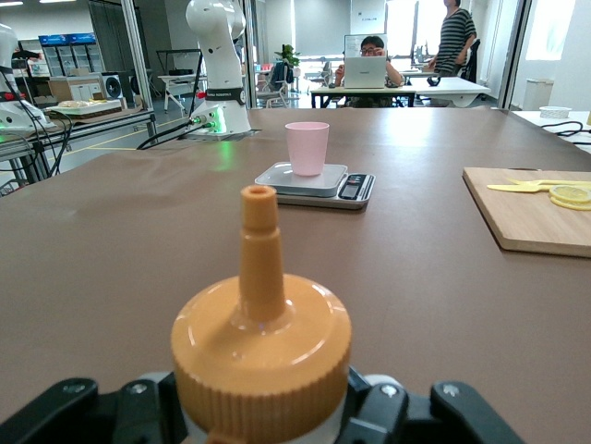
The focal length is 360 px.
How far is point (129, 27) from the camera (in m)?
1.791
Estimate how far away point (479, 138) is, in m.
1.060
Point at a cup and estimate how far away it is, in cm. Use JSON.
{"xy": [307, 136], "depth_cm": 58.9}
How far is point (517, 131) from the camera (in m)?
1.131
